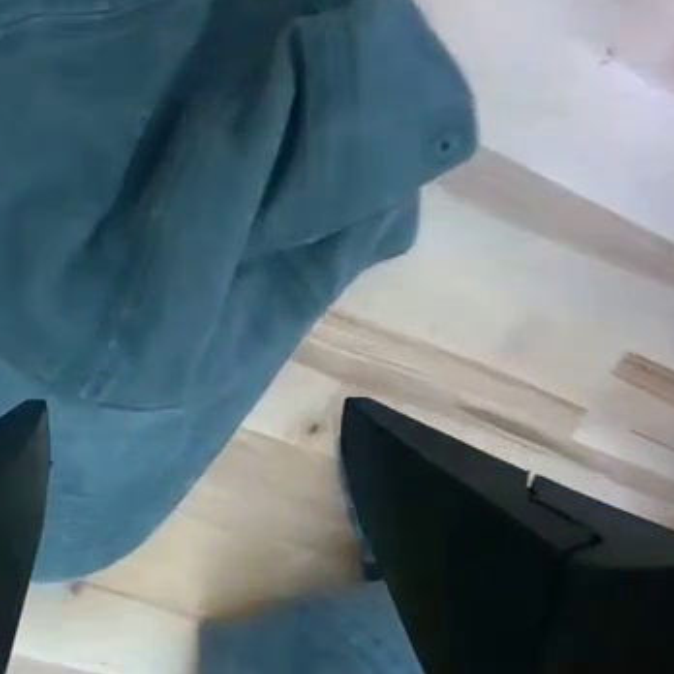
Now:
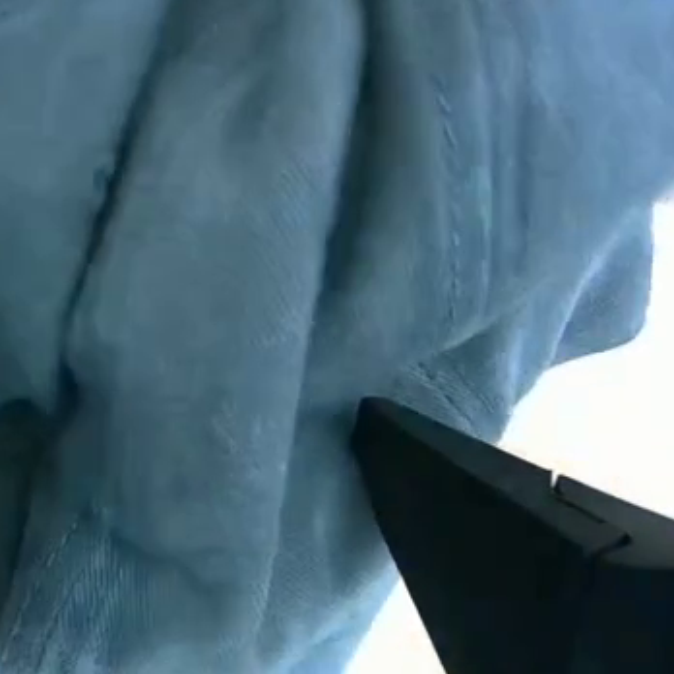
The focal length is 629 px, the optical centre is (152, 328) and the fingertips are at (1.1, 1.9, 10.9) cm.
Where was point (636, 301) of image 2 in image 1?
[410, 229]
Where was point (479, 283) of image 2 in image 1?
[323, 216]
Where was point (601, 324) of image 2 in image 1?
[394, 241]
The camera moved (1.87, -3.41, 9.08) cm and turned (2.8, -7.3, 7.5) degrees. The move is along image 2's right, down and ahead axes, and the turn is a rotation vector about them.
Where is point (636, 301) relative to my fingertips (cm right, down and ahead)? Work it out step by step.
Match in image 1: (410, 229)
Lens distortion: small
With the camera's turn undone = (410, 229) rotated by (-2.8, 7.3, -7.5) degrees = (492, 215)
Parallax in x = 492 − 636 = -144 px
Pixels from centre = 492 − 152 = 340 px
Depth = (focal length × move right − pixels from centre × move ahead) ÷ parallax = (629 × 1.87 − 340 × 9.08) ÷ (-144) = (1176.23 − 3087.2) ÷ (-144) = -1910.97 ÷ (-144) = 13.3 cm
Right of the camera ≈ 10.4 cm
Down from the camera ≈ -0.6 cm
Offset = (right, down, depth) − fingertips = (10.4, -0.6, 13.3) − (1.1, 1.9, 10.9) = (9.3, -2.5, 2.4) cm
Is that point where the fingertips would close? no
